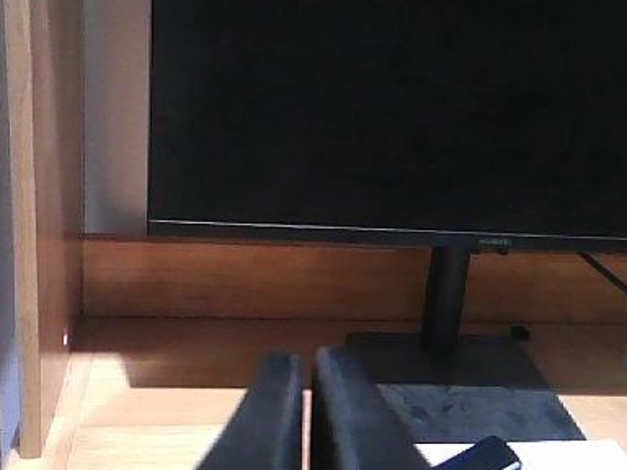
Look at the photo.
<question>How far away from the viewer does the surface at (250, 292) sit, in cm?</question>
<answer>79 centimetres</answer>
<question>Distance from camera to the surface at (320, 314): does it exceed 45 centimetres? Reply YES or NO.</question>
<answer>YES</answer>
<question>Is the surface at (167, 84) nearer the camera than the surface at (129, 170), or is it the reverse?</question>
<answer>the surface at (167, 84)</answer>
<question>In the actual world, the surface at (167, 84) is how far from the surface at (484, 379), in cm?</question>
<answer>38 centimetres</answer>
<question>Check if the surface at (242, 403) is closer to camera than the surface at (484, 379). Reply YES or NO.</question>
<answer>YES</answer>
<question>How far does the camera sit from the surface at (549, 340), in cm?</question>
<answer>81 centimetres</answer>
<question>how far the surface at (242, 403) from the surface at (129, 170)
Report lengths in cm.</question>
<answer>68 centimetres</answer>
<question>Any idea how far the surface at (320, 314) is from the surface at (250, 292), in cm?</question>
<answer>7 centimetres</answer>
